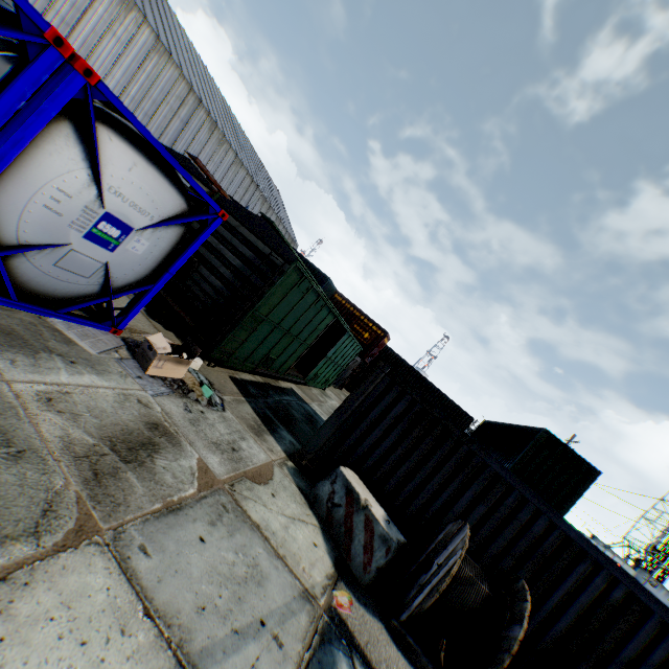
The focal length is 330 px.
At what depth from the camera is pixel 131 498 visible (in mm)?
3430

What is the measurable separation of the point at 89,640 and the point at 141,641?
1.23ft

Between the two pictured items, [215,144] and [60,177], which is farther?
[215,144]

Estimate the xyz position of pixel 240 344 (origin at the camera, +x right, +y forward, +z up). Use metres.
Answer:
(-2.51, 8.98, -0.27)

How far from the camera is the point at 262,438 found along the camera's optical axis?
7262 mm

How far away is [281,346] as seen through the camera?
11.1 m

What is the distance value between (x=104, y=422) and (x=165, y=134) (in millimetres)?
35741

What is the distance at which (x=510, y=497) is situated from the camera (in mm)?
6418

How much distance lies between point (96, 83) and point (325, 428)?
6.53 m

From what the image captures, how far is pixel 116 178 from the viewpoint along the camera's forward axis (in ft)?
14.8

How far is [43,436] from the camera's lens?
326 cm

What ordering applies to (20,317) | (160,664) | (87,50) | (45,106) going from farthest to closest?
(87,50)
(20,317)
(45,106)
(160,664)

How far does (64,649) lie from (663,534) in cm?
7885

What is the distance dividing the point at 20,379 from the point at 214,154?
1571 inches

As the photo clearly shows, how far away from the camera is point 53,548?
253 centimetres

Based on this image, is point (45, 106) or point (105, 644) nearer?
point (105, 644)

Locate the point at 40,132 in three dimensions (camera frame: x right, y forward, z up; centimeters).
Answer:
(-331, 376, 227)

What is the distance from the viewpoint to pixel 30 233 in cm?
420

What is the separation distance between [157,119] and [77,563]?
1454 inches

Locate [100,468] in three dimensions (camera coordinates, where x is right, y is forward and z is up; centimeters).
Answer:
(-241, 345, -139)

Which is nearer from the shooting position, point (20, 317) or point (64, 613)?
point (64, 613)

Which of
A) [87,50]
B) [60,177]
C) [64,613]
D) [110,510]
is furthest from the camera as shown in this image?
[87,50]

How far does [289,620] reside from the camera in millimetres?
3643
